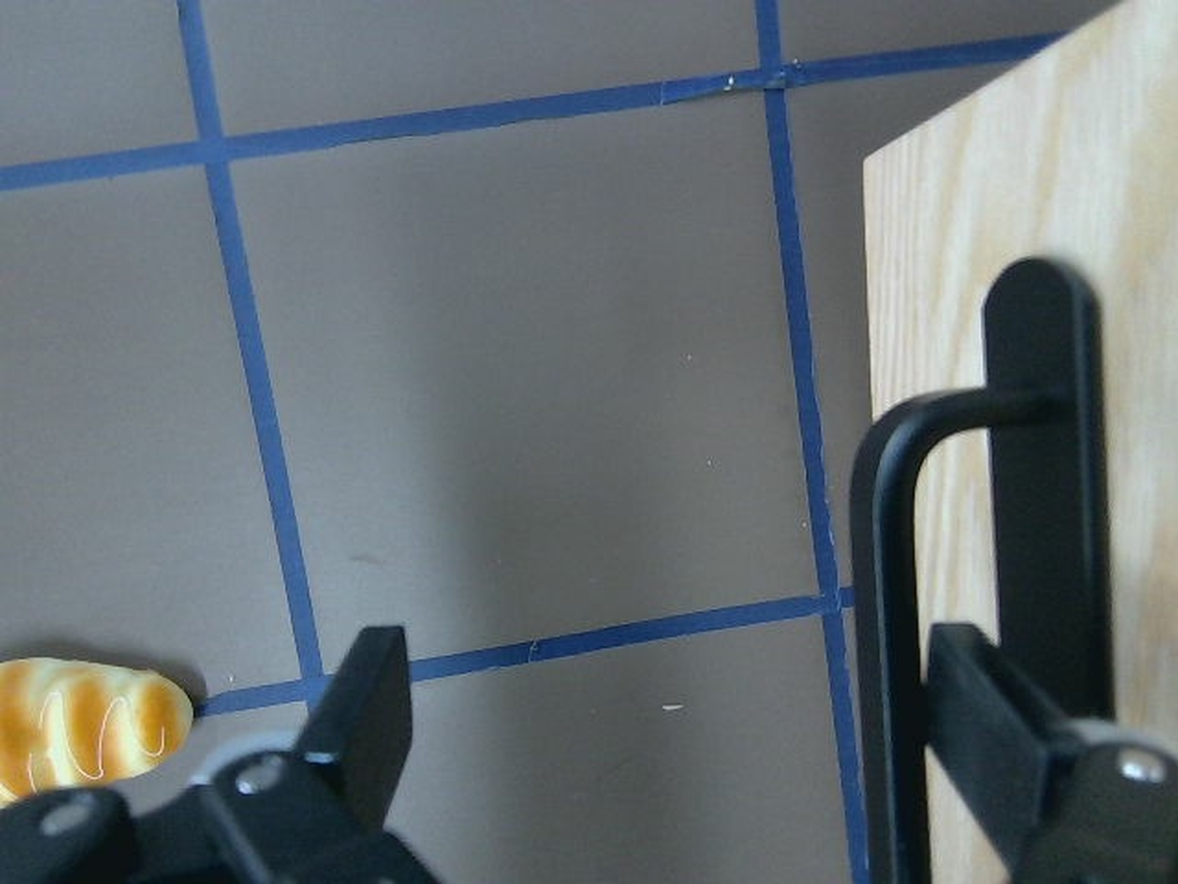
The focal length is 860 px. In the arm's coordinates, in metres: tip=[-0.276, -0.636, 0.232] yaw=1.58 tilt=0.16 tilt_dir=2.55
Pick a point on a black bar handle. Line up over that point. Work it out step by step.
Black bar handle: pixel (889, 606)
Where the gripper would land: (594, 489)
Offset right in the image ≈ 0.035 m
Offset up in the image ≈ 0.012 m, ignoring height (the point only appears below the landing spot because of the viewpoint)
Image right, in the arm's axes = (cos(yaw), sin(yaw)) = (cos(1.58), sin(1.58)) = (-0.009, 1.000)
Image up, in the arm's axes = (-sin(yaw), cos(yaw)) = (-1.000, -0.009)
Move = offset right × image right + offset up × image up = 0.035 × (-0.009, 1.000) + 0.012 × (-1.000, -0.009) = (-0.012, 0.035) m
New position = tip + move = (-0.276, -0.636) + (-0.012, 0.035) = (-0.288, -0.601) m
Length of the move = √((-0.012)² + 0.035²) = 0.037 m
Lined up before moving (within 0.02 m)? 0.037 ≥ 0.02, so no
